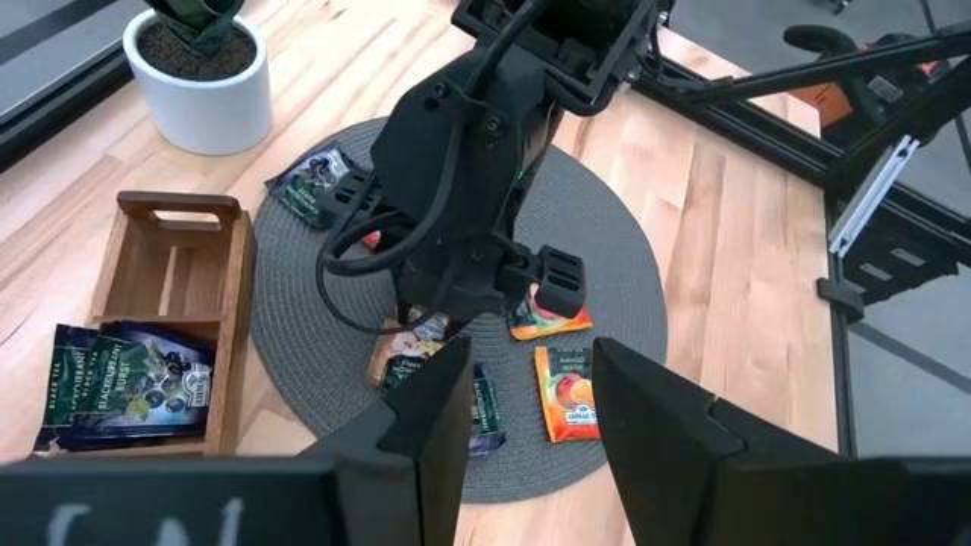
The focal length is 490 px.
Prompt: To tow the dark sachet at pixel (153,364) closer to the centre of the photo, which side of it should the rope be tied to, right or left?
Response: right

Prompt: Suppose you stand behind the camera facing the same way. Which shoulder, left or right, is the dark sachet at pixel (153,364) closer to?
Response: left

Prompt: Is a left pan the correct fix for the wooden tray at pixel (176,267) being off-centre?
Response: yes

